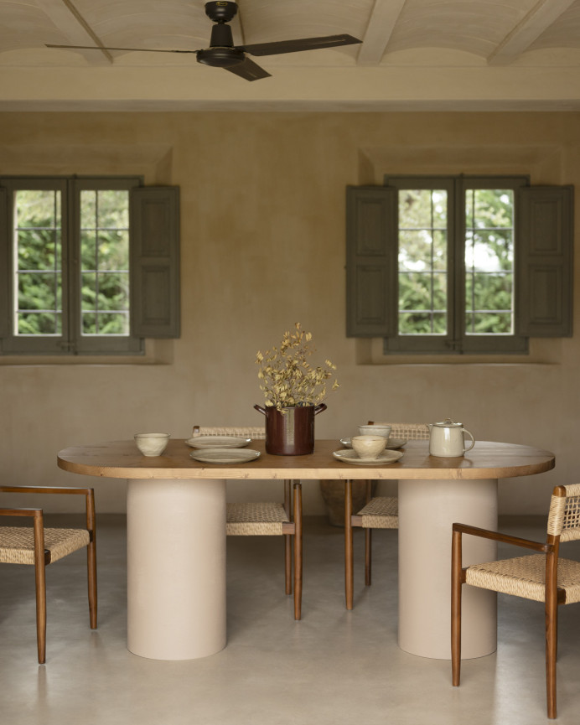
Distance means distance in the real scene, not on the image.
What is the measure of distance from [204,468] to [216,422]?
3057 mm

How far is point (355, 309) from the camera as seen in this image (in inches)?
244

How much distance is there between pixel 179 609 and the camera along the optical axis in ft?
10.8

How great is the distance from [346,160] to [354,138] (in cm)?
17

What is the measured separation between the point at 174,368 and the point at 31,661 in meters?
3.14

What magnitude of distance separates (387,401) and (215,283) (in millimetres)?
1560

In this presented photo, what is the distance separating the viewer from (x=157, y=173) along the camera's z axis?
6.36 meters

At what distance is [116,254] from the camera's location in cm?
646

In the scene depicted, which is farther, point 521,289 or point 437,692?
point 521,289

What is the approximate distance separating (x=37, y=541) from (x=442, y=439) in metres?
1.68

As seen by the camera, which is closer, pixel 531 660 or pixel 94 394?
pixel 531 660

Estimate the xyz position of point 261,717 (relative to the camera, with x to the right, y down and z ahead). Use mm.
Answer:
(-98, 1204, 2816)

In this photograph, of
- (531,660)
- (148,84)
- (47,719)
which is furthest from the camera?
(148,84)

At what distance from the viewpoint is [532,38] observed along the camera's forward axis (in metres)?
5.34

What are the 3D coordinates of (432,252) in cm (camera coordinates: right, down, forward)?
(111, -86, 648)

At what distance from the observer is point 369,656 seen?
337cm

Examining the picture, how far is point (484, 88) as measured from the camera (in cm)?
590

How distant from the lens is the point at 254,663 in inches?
129

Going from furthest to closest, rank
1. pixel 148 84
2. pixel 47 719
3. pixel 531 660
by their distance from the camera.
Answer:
1. pixel 148 84
2. pixel 531 660
3. pixel 47 719

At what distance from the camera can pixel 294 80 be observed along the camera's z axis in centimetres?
589

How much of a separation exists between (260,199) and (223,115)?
2.24 ft

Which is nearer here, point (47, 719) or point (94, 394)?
point (47, 719)

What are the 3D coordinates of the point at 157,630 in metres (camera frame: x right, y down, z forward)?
(-0.53, 1.07, 3.32)
